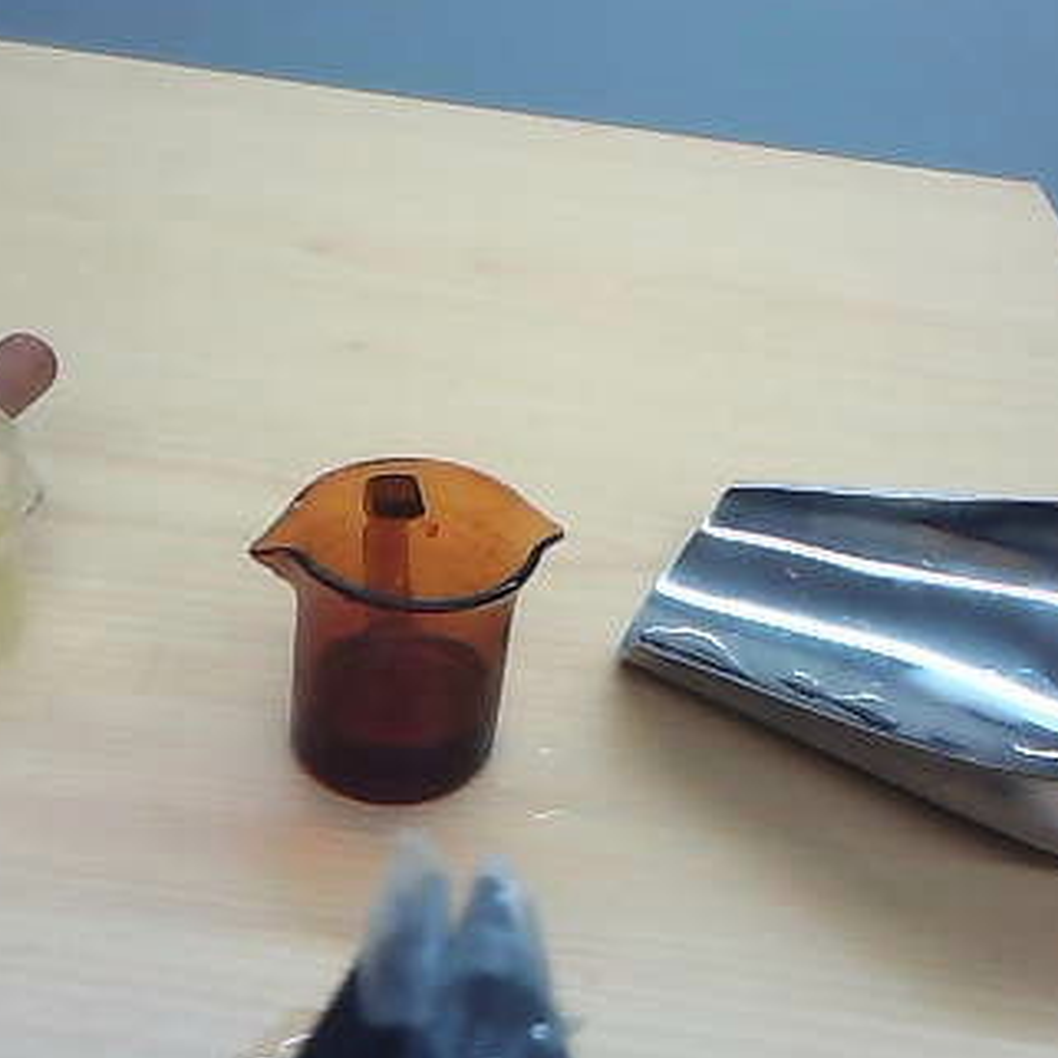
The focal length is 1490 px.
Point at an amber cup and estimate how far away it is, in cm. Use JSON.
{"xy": [407, 555], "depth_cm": 35.5}
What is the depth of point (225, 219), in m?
0.617
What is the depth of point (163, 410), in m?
0.483
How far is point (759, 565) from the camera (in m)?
0.422
